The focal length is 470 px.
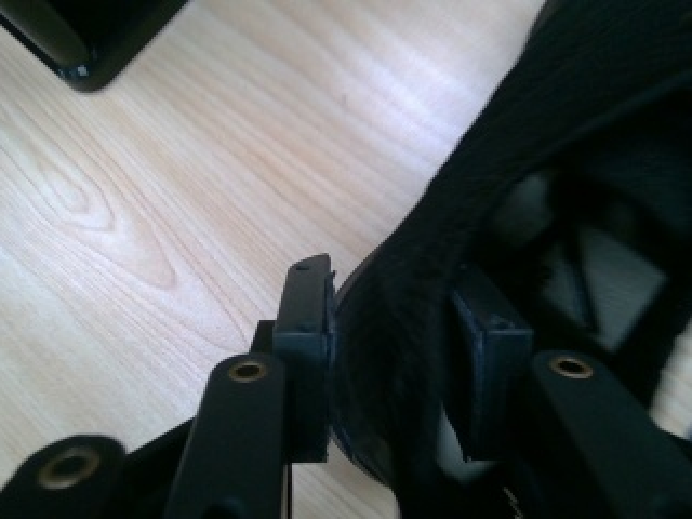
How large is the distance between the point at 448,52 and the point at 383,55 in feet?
0.088

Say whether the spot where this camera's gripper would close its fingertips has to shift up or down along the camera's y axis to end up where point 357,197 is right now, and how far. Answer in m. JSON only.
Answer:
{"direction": "up", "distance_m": 0.033}

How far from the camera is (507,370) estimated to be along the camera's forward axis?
75mm

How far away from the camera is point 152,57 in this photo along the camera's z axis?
0.198 m

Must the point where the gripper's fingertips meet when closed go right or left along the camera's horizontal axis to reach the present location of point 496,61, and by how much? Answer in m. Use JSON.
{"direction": "right", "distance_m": 0.054}

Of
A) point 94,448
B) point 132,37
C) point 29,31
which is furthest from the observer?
point 132,37

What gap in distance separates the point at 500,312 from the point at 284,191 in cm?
12.5

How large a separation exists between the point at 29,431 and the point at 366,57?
0.200 meters

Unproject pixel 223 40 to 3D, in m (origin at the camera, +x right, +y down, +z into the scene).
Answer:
(-0.052, -0.093, 0.198)

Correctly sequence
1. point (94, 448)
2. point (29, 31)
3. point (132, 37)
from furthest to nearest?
point (132, 37) > point (29, 31) > point (94, 448)

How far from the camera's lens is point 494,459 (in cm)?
7.8

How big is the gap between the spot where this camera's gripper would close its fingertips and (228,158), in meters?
0.108

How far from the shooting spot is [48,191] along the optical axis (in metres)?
0.191

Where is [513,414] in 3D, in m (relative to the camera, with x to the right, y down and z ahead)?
(0.027, 0.025, 0.074)

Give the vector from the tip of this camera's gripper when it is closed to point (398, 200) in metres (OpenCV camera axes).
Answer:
(0.013, -0.032, 0.074)

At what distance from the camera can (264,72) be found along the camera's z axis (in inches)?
7.69

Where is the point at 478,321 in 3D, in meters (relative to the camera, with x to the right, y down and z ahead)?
(0.022, 0.010, 0.077)

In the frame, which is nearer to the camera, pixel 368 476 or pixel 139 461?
pixel 139 461

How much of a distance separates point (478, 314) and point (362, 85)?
0.463 feet

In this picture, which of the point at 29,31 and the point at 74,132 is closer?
the point at 29,31

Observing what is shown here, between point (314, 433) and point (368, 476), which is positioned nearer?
point (314, 433)

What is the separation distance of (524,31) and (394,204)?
3.60 inches

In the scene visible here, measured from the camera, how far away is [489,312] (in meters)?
0.079

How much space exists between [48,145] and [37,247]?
0.043m

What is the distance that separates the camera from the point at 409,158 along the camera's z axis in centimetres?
18.8

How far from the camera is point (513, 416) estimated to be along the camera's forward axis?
0.074 m

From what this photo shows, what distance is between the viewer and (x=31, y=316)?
0.184 m
